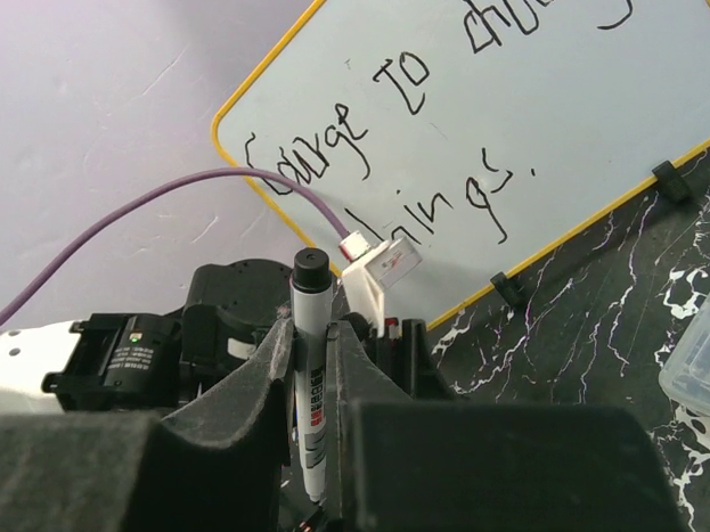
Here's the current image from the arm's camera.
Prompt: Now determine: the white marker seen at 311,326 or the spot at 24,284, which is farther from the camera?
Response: the spot at 24,284

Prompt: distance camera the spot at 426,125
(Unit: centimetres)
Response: approximately 40.2 cm

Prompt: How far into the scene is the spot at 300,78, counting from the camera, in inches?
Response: approximately 15.8 in

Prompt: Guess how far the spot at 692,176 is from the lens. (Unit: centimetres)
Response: approximately 39.5 cm

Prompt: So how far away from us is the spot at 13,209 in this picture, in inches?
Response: approximately 25.0 in

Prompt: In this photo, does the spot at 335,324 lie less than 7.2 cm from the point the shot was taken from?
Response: no

